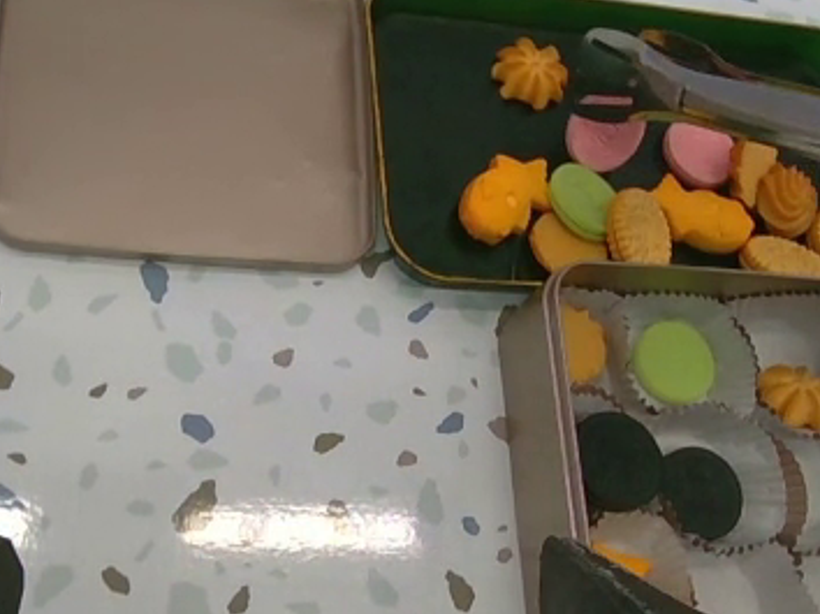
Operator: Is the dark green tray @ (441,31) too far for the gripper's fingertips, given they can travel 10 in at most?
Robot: Yes.
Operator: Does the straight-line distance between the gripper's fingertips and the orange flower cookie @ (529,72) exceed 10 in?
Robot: Yes.
